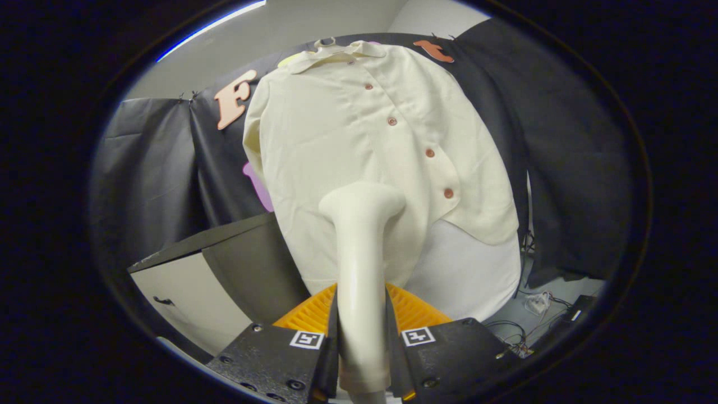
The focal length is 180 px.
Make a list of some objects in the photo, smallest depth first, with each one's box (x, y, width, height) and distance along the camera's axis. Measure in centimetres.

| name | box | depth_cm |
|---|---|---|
| white ironing board | [403, 220, 118, 102] | 24.6 |
| cream button-up shirt | [243, 41, 275, 253] | 25.7 |

